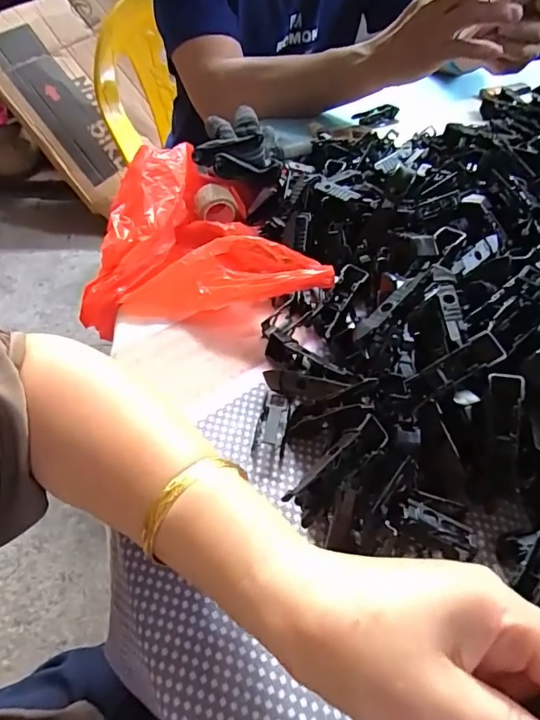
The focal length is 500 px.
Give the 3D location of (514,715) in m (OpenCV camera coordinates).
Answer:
(0.076, 0.110, 0.160)

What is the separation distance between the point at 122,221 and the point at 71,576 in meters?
0.882

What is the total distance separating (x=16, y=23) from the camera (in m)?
1.802

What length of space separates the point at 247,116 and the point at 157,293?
247 mm

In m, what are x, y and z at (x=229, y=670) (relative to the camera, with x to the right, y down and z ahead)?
(-0.018, 0.140, 0.232)

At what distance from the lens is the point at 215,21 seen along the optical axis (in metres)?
0.731

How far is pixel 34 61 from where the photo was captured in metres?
1.827

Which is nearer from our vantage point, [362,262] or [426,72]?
[362,262]

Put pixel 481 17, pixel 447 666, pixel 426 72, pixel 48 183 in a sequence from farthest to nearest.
pixel 48 183, pixel 426 72, pixel 481 17, pixel 447 666

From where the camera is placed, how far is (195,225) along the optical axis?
0.437 m

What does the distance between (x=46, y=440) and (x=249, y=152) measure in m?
0.319

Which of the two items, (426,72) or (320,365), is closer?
(320,365)

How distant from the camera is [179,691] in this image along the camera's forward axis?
227 mm

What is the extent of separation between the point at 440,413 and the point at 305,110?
0.509 m

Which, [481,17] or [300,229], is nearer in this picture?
[300,229]

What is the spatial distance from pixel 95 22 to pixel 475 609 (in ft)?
7.868

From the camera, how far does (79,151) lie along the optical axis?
185.7 centimetres

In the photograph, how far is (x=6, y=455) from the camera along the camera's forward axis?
0.251 meters

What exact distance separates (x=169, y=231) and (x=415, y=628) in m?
0.353

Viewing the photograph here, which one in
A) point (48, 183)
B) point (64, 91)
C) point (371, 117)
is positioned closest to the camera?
point (371, 117)

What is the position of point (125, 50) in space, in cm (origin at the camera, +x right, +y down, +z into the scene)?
(-37.5, -80.4, 126.1)

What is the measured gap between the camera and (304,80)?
2.022 ft

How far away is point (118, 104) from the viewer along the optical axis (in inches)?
45.88
